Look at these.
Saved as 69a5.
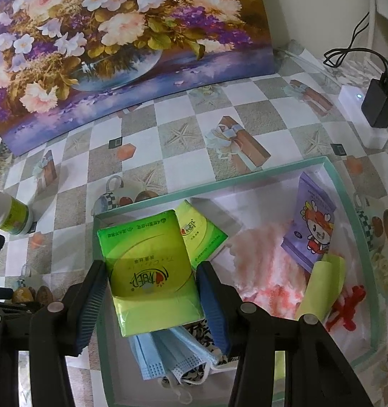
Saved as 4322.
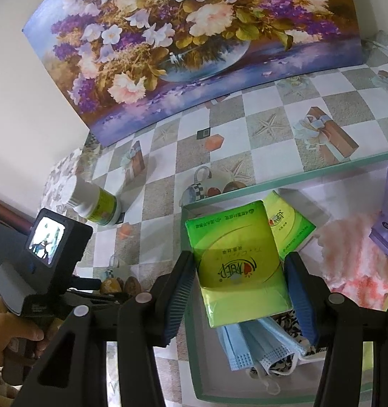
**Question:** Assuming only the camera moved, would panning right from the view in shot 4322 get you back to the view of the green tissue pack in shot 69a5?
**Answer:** Yes.

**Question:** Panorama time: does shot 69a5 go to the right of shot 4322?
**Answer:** Yes.

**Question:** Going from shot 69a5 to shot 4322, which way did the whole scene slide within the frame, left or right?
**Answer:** Right.

